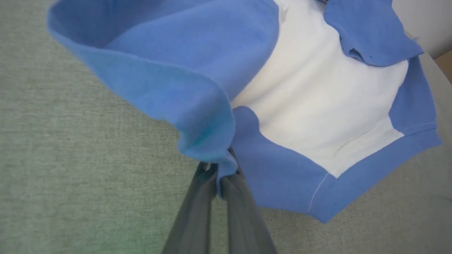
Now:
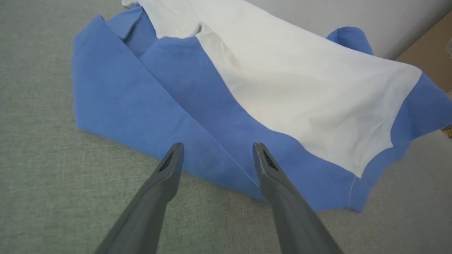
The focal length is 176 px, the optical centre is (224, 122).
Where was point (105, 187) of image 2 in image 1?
[161, 148]
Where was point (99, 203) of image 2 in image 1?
[155, 163]
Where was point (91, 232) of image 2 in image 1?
[148, 189]
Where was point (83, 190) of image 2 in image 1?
[142, 148]
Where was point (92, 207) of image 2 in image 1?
[149, 165]
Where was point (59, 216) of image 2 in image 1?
[119, 169]
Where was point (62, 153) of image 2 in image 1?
[122, 109]
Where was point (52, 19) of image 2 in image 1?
out of view
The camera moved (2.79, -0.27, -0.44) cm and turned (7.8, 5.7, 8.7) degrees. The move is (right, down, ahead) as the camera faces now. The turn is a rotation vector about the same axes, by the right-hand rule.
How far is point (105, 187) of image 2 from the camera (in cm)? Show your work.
Same point in image 1: (161, 148)
Lens distortion: small
Corrected for the turn = (161, 148) rotated by (-7.8, -5.7, -8.7) degrees = (145, 186)
Parallax in x = 145 - 105 = 40 px
Pixels from centre = 145 - 224 = -79 px
Depth = (focal length * move right - pixels from centre * move ahead) / parallax = (176 * 2.79 - (-79) * (-0.44)) / 40 = (491.04 - 34.76) / 40 = 456.28 / 40 = 11.4 cm
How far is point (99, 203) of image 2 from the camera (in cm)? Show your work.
Same point in image 1: (155, 163)
Lens distortion: small
Corrected for the turn = (155, 163) rotated by (-7.8, -5.7, -8.7) degrees = (140, 204)
Parallax in x = 140 - 99 = 41 px
Pixels from centre = 140 - 224 = -84 px
Depth = (focal length * move right - pixels from centre * move ahead) / parallax = (176 * 2.79 - (-84) * (-0.44)) / 41 = (491.04 - 36.96) / 41 = 454.08 / 41 = 11.1 cm
